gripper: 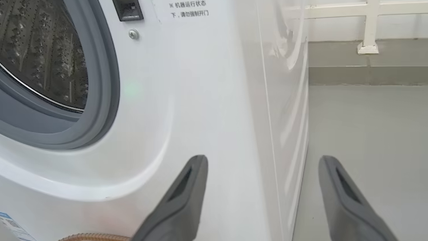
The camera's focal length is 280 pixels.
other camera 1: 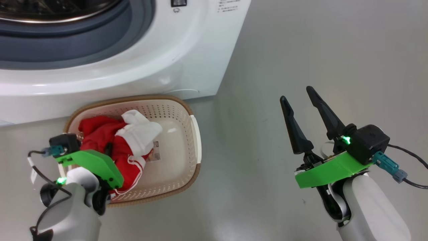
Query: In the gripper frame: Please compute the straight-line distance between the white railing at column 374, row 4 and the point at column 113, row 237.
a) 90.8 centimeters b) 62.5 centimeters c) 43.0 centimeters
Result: a) 90.8 centimeters
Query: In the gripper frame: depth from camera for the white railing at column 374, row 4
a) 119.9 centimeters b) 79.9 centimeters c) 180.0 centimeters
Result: b) 79.9 centimeters
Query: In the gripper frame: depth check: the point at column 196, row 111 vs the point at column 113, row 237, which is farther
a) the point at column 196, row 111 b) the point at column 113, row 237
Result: b) the point at column 113, row 237
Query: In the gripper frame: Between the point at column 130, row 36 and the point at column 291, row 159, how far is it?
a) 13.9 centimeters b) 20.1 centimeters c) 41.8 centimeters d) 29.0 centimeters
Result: d) 29.0 centimeters
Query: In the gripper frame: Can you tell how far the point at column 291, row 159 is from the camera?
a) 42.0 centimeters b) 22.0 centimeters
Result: a) 42.0 centimeters
